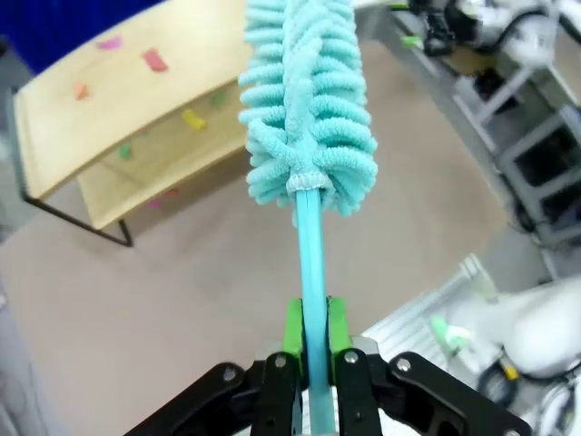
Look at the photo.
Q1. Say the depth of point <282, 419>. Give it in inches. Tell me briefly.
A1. The camera sees point <282, 419> at a depth of 3.2 in.

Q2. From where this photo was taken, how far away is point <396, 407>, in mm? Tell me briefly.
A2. Along the camera's viewing axis, point <396, 407> is 95 mm out.

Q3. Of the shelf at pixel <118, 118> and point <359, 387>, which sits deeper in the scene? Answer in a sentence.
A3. Checking the shelf at pixel <118, 118> against point <359, 387>, the farther from the camera turns out to be the shelf at pixel <118, 118>.

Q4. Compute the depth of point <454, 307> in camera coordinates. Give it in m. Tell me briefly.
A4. The camera sees point <454, 307> at a depth of 0.791 m.

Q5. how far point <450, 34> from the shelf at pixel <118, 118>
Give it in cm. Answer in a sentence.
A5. The 3D distance between point <450, 34> and the shelf at pixel <118, 118> comes to 58.9 cm.

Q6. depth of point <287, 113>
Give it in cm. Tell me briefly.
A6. From the lens, point <287, 113> is about 12.2 cm away.

